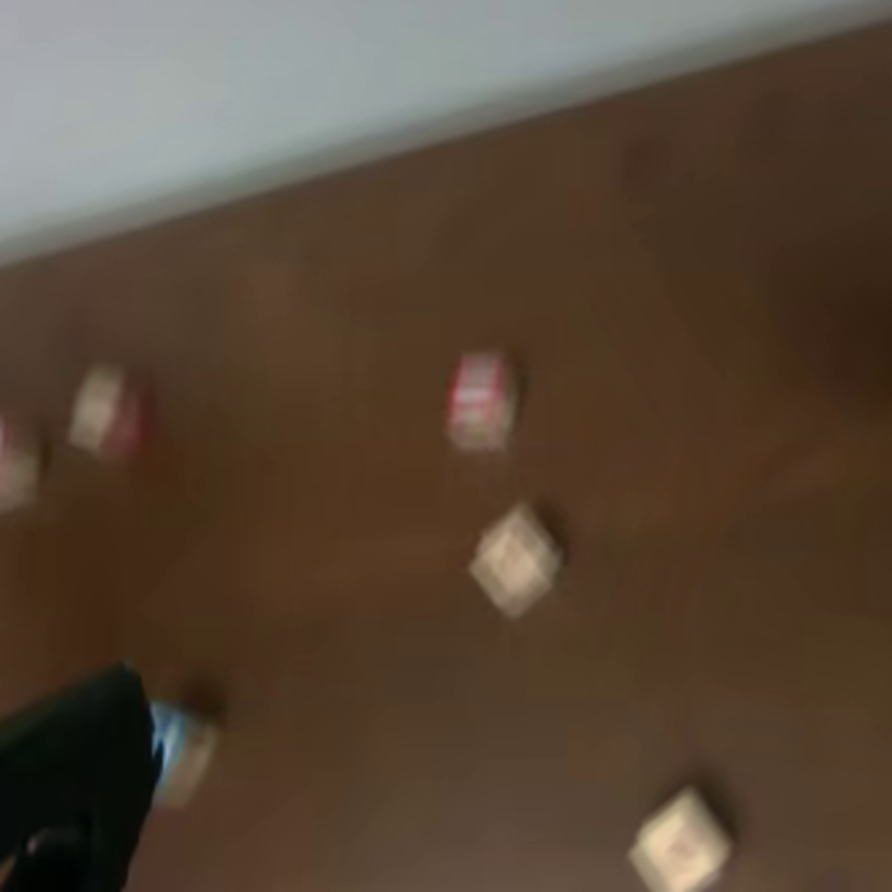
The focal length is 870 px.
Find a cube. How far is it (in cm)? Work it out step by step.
Position in the image: (482, 388)
Edges: (480, 353), (480, 450)
Size in pixels = 450 - 353 = 97 px
Actual size: about 6.3 cm
Distance = focal length * actual size / size in pixels = 870 * 6.3 / 97 = 56.5 cm
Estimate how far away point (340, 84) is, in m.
0.654
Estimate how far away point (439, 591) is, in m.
0.491
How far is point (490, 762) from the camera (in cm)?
44.3
